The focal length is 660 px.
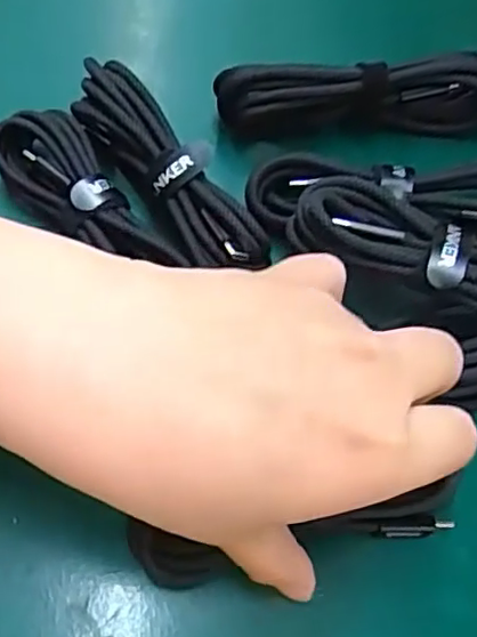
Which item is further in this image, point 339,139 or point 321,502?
point 339,139

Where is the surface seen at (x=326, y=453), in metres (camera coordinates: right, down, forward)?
(0.021, 0.032, 0.155)

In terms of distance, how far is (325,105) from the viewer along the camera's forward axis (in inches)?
11.84

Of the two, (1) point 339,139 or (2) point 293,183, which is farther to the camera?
(1) point 339,139

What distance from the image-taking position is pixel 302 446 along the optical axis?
0.153 m

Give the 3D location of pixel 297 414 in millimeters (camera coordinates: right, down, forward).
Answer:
(13, 23, 154)

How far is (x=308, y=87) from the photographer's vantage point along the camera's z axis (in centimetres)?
29.2

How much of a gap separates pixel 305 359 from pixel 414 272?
0.099 m

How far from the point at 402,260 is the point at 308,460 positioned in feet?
0.374

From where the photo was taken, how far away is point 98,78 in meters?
0.275

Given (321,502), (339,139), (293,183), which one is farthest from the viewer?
(339,139)

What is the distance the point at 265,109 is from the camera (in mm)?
297

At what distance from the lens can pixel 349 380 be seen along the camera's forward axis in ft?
0.534

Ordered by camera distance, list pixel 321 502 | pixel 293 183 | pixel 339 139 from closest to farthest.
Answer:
1. pixel 321 502
2. pixel 293 183
3. pixel 339 139

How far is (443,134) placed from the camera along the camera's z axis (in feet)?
1.058

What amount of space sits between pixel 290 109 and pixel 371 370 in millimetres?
164

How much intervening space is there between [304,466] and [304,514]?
20 mm

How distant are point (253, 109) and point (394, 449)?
179 millimetres

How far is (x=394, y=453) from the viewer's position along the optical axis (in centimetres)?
16.5

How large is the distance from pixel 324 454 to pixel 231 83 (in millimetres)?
186

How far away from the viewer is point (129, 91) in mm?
272

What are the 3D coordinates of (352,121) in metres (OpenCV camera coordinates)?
(0.046, -0.078, 0.309)
